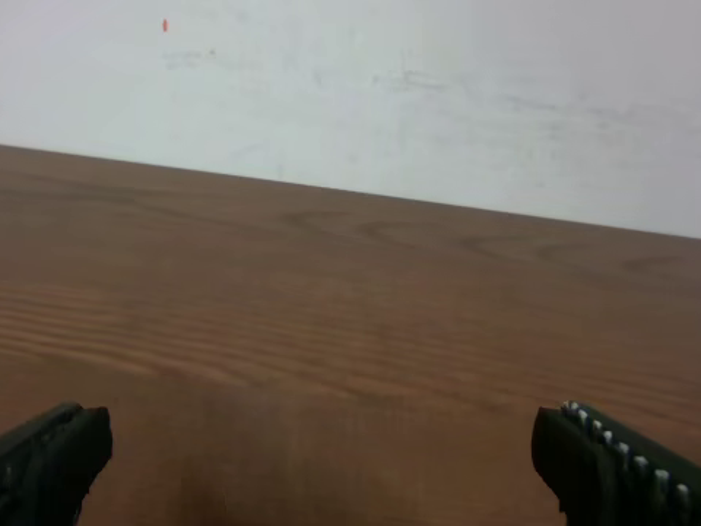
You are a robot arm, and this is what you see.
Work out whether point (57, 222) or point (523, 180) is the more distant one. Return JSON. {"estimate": "point (523, 180)"}
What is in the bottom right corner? A black ridged gripper finger
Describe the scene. A brown wood-grain surface fills most of the view, with a scuffed white surface behind it that has a small orange mark near the top left. Two black gripper fingers reach in from the bottom corners. Nothing is resting on the visible part of the wooden surface.
